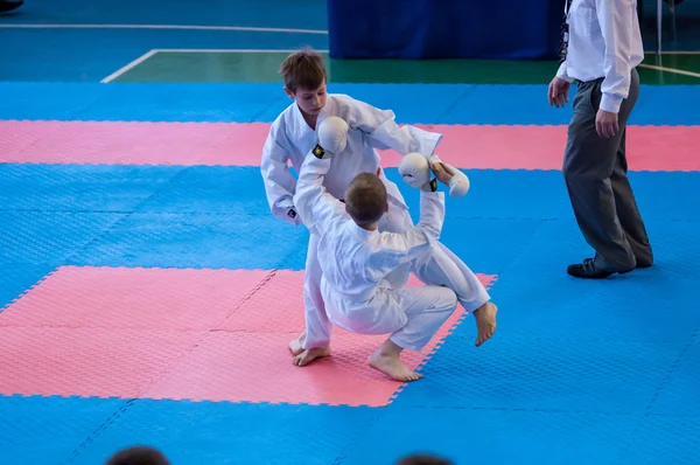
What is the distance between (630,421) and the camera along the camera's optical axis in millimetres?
9586

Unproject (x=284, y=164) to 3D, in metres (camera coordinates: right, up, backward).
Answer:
(-0.32, 0.33, -10.47)

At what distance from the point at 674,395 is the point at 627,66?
81.6 inches

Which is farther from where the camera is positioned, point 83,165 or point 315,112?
point 83,165

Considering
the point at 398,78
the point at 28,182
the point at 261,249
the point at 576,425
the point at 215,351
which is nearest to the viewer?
the point at 576,425

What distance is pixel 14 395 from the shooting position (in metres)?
10.6

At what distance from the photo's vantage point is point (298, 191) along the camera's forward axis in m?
10.2

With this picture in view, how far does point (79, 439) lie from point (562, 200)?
20.5 ft

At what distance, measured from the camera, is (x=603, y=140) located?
39.1ft

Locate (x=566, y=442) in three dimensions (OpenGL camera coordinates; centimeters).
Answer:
(94, -91, -931)

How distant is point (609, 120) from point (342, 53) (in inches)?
512

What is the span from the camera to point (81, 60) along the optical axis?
2523 cm

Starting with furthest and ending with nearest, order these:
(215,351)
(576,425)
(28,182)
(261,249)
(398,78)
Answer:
(398,78) > (28,182) > (261,249) > (215,351) > (576,425)

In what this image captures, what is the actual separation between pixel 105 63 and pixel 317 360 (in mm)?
14339

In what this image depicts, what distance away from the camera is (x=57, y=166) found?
58.4 feet

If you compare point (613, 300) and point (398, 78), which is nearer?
point (613, 300)

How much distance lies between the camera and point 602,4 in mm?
11156

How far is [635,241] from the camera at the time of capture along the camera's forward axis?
42.4ft

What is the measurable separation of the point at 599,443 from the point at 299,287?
377 cm

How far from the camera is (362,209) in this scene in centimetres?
948

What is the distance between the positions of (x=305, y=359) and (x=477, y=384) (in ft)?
3.14

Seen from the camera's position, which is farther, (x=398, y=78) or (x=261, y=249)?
(x=398, y=78)

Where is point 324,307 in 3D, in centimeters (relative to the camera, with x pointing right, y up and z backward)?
(-12, -37, -1060)
